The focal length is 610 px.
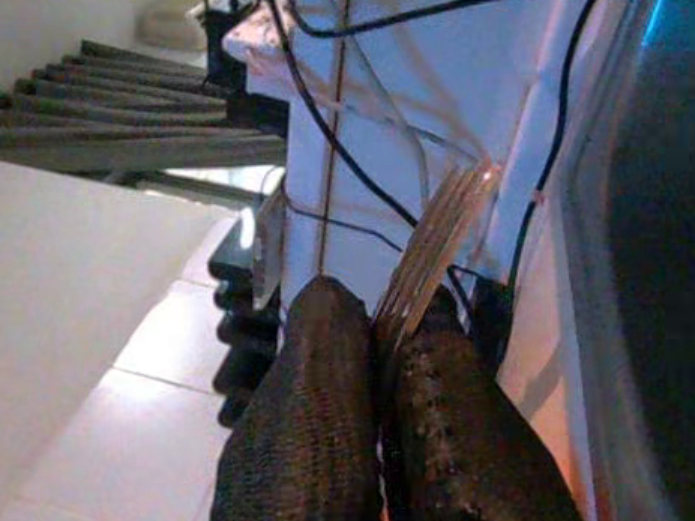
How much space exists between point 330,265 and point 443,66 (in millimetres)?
222

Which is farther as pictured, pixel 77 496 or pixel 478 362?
pixel 77 496

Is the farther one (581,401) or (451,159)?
(451,159)

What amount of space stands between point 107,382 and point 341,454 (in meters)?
1.09

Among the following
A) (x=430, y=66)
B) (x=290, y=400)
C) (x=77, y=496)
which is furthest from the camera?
(x=77, y=496)

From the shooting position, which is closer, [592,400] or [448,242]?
[448,242]

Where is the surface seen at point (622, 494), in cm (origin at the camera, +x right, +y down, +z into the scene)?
(9.5, 8.1, 21.2)

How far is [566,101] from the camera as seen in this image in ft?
1.51

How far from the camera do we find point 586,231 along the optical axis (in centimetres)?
36.9

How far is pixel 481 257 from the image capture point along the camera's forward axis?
22.77 inches

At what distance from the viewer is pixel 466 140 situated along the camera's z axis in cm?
51.2

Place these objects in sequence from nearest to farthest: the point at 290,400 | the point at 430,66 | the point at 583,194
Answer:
the point at 290,400, the point at 583,194, the point at 430,66

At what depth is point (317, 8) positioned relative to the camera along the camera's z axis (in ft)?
1.50

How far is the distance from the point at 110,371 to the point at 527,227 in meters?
0.82

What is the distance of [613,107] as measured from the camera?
390 millimetres

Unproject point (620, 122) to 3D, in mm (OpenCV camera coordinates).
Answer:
(172, -87, 388)

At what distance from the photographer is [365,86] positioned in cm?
49.5

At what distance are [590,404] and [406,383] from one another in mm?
213

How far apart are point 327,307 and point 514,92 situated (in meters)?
0.44

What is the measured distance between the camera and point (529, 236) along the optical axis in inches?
20.94

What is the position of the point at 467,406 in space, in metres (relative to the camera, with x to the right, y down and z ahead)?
(0.013, 0.016, 0.068)

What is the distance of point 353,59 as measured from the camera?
48.4 centimetres

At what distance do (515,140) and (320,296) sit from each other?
1.493ft
